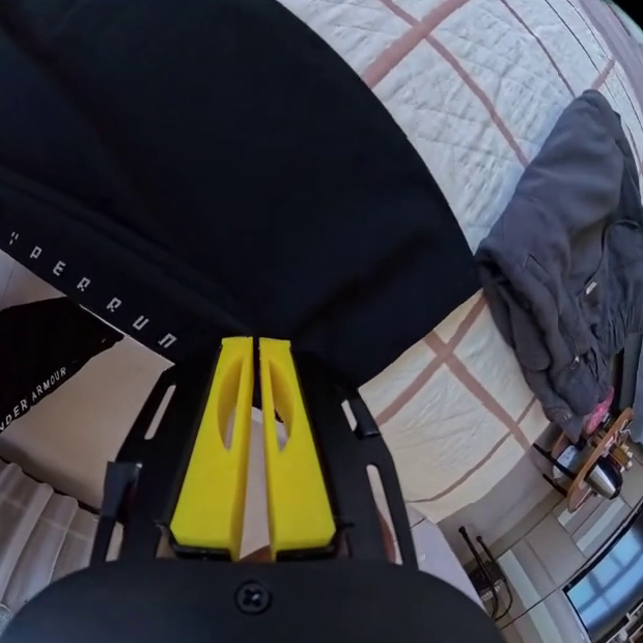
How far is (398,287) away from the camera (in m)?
0.203

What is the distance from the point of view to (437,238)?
0.202 m

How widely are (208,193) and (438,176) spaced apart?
163 millimetres

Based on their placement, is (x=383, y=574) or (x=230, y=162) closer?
(x=383, y=574)

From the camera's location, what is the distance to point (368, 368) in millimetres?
212

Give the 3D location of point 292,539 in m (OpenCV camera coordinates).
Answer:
(-0.004, 0.047, 0.052)

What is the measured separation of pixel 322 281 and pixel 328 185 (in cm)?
6.0

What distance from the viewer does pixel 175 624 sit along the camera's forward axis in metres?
0.027

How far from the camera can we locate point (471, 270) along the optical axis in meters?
0.217

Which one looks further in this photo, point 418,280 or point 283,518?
point 418,280

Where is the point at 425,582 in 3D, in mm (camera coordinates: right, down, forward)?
(24, 49, 42)

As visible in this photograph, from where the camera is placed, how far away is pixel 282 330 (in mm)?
187

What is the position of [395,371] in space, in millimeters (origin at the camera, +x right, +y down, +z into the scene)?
(62, 40, 238)

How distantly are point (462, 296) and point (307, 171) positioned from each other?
5.64 inches

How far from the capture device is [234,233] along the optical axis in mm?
168

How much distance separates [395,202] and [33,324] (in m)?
0.348

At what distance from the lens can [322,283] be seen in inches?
7.36

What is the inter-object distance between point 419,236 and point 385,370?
105mm

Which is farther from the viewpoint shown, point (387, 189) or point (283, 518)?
point (387, 189)

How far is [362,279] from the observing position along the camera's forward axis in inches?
7.64

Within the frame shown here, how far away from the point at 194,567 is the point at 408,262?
0.202m
